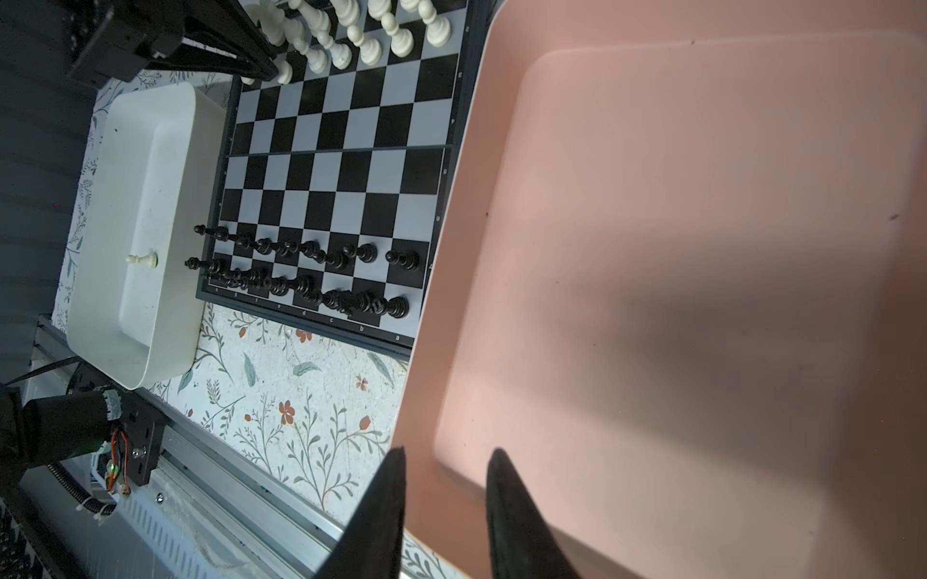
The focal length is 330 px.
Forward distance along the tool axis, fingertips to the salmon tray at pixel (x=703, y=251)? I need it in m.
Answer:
Roughly 0.080 metres.
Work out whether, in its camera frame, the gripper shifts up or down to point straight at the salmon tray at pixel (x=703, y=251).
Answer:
Up.
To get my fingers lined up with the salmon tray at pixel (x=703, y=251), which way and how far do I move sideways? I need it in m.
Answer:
Right 0.123 metres.
